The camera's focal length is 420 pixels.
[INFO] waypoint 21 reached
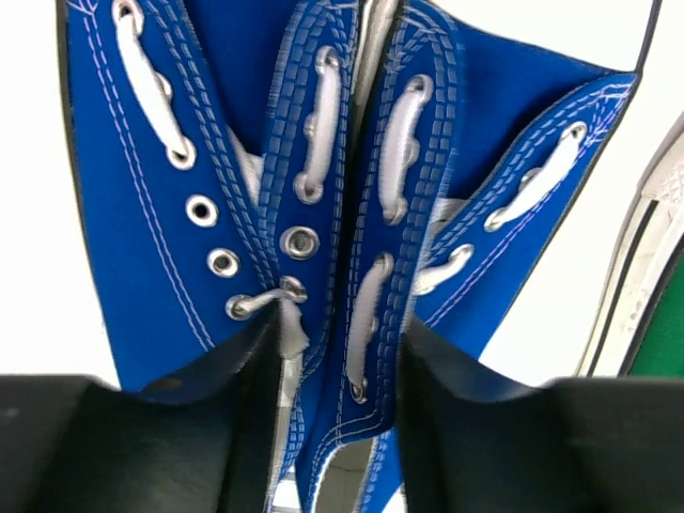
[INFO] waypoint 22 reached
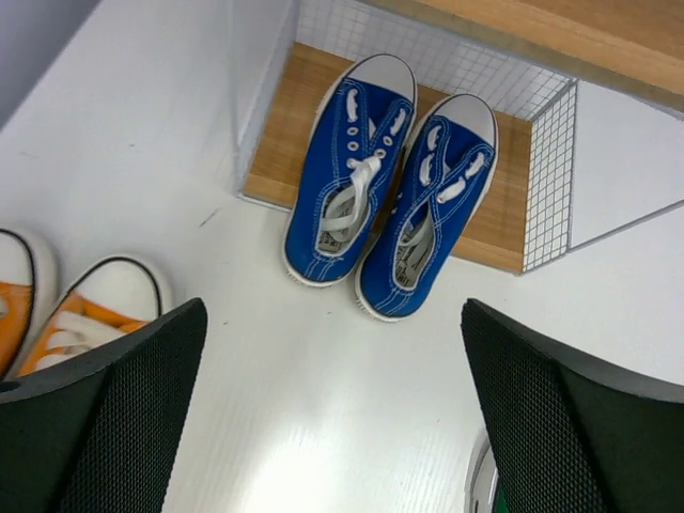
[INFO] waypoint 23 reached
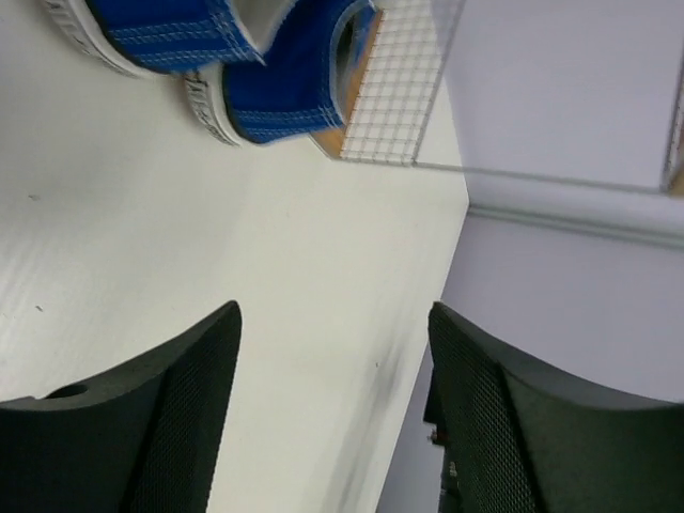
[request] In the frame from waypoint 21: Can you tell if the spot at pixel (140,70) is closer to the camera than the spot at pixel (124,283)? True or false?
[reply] true
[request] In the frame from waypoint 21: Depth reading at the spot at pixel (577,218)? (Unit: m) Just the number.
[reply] 0.183
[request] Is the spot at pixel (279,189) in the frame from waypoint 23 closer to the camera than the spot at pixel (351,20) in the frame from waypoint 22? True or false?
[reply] true
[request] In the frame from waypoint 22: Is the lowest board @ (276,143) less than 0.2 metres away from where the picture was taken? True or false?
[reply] false
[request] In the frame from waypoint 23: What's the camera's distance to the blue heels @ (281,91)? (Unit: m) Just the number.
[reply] 0.194
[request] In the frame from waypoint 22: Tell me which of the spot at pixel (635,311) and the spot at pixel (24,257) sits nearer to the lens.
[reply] spot at pixel (24,257)
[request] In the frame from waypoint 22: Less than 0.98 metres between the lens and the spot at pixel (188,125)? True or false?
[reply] true
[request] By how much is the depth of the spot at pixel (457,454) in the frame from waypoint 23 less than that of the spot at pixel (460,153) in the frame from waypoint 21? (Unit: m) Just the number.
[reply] 0.052
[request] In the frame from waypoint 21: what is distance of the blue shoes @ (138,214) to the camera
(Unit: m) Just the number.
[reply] 0.150
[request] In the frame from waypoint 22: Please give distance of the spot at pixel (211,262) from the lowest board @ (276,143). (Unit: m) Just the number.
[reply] 0.130
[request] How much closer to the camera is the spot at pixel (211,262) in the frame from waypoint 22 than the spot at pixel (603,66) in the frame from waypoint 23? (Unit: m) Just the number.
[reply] 0.145
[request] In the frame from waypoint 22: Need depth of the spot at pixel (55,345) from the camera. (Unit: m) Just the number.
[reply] 0.283
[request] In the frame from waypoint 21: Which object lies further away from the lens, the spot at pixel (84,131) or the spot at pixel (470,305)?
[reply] spot at pixel (470,305)
